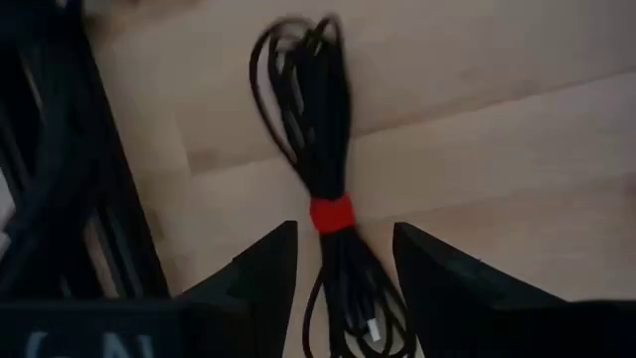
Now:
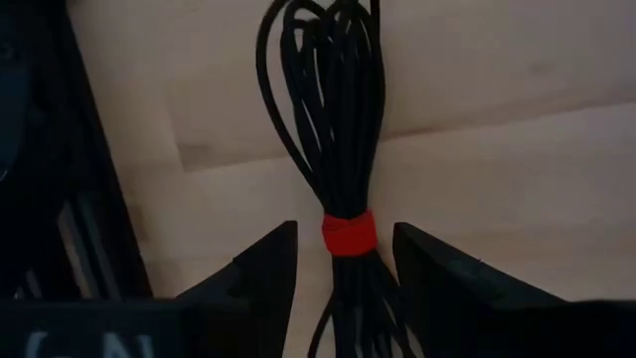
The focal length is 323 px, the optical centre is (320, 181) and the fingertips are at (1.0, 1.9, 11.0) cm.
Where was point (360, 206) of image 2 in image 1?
[339, 190]
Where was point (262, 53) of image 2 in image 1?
[254, 75]
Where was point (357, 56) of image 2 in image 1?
[328, 71]
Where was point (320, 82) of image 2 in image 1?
[301, 93]
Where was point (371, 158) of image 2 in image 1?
[345, 152]
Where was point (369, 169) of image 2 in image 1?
[344, 161]
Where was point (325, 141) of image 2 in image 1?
[306, 141]
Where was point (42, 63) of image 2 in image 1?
[73, 91]
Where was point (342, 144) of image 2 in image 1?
[320, 142]
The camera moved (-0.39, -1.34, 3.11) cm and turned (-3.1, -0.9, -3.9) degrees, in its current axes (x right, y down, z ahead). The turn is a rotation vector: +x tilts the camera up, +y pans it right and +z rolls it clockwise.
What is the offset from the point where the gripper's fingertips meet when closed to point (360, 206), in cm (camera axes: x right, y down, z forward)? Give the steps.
Match in image 1: (339, 190)
Lens distortion: small
Without the rotation = (339, 190) rotated by (3.1, 0.9, 3.9) degrees = (344, 174)
Parallax in y = 174 - 206 = -32 px
Pixels from centre = 174 - 181 = -7 px
Depth = (focal length · move down - pixels from centre · move ahead) / parallax = (323 · (-1.34) - (-7) · 3.11) / (-32) = (-432.82 - (-21.77)) / (-32) = -411.05 / (-32) = 12.8 cm
Right of the camera = (x - centre x) · depth / focal length = (360 - 320) · 12.8 / 323 = 1.6 cm
Down from the camera = (y - centre y) · depth / focal length = (206 - 181) · 12.8 / 323 = 1.0 cm
From the fingertips = (right, down, depth) - fingertips = (1.6, 1.0, 12.8) - (1.0, 1.9, 11.0) = (0.6, -0.9, 1.8) cm
Between the fingers? no
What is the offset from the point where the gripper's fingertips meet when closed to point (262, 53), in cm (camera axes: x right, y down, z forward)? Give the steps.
Match in image 1: (254, 75)
Lens distortion: small
Without the rotation = (254, 75) rotated by (3.1, 0.9, 3.9) degrees = (266, 51)
Parallax in x = 266 - 262 = 4 px, too small to triangulate
Estimated depth ≈ 13.6 cm
Right of the camera = (x - centre x) · depth / focal length = (262 - 320) · 13.6 / 323 = -2.4 cm
Down from the camera = (y - centre y) · depth / focal length = (53 - 181) · 13.6 / 323 = -5.4 cm
From the fingertips = (right, down, depth) - fingertips = (-2.4, -5.4, 13.6) - (1.0, 1.9, 11.0) = (-3.4, -7.3, 2.6) cm
Between the fingers? no
